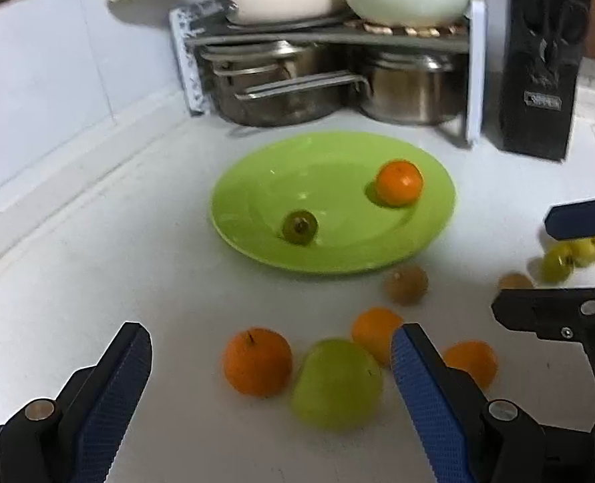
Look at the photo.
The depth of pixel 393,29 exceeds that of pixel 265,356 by 17.5 centimetres.
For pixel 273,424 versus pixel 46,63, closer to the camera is pixel 273,424.
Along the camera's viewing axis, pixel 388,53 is 44.7 centimetres out.
